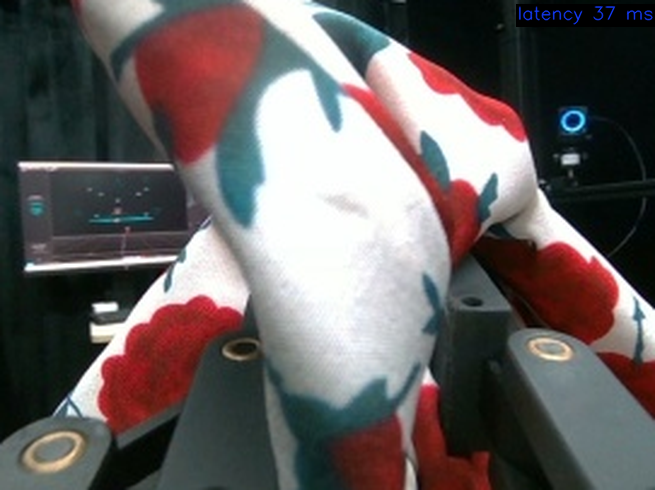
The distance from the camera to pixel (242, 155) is five centimetres.
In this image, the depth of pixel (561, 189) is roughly one hundred forty-one centimetres.
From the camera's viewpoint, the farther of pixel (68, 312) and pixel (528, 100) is pixel (68, 312).
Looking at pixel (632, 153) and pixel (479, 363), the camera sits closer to pixel (479, 363).
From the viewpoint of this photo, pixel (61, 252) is one hundred fifty-seven centimetres away.
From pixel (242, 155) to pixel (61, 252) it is one hundred seventy-one centimetres.
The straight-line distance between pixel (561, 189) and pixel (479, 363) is one hundred forty-seven centimetres.
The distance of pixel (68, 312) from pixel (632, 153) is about one hundred seventy-three centimetres.
